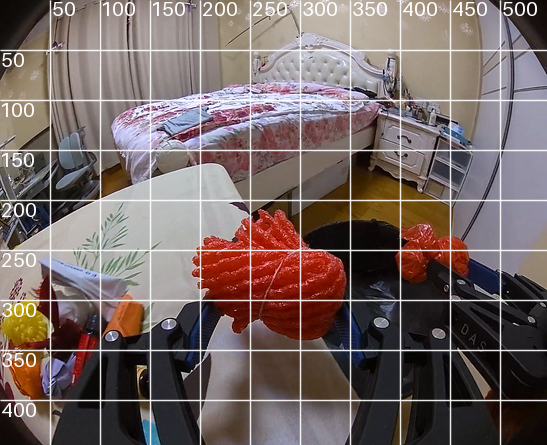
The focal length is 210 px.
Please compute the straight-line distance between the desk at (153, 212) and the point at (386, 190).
162 cm

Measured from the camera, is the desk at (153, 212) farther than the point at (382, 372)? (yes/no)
Yes

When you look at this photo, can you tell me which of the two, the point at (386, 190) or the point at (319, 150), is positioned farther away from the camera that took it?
The point at (386, 190)

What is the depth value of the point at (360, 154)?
177 cm

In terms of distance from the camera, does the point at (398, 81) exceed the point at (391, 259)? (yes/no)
Yes

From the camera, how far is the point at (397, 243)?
31 cm

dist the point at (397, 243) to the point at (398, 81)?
196 cm

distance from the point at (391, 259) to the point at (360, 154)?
175 cm

